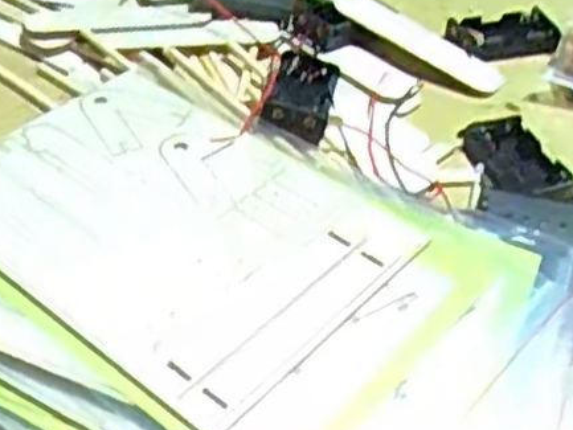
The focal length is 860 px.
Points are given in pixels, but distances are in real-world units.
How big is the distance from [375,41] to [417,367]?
238 millimetres

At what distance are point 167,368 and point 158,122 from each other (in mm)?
143

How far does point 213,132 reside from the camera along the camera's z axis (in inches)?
15.33

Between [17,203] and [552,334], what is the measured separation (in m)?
0.219

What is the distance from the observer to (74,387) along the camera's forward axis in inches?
11.50

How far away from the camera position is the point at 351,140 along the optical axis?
0.415 m

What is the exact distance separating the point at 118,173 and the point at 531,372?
18.7 centimetres

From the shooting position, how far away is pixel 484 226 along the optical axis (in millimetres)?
370

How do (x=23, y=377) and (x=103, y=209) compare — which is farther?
(x=103, y=209)

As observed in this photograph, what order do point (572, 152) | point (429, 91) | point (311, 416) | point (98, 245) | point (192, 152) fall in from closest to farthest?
point (311, 416) → point (98, 245) → point (192, 152) → point (572, 152) → point (429, 91)

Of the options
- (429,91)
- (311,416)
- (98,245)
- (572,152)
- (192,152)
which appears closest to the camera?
(311,416)

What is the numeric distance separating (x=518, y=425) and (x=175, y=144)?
0.189 m

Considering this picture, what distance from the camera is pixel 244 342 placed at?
0.304 meters

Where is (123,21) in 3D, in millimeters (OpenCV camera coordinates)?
(-94, -112, 491)

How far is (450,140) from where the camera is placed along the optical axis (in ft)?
1.423

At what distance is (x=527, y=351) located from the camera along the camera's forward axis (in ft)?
1.043

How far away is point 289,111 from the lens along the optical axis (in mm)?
403

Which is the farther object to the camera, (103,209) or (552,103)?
(552,103)

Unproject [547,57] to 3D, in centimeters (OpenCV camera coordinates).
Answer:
(14.7, -8.9, 49.0)

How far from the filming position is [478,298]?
0.332 m

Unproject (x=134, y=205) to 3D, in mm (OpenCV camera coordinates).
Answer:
(-63, -4, 355)

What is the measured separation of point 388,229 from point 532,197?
0.260ft

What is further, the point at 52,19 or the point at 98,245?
the point at 52,19
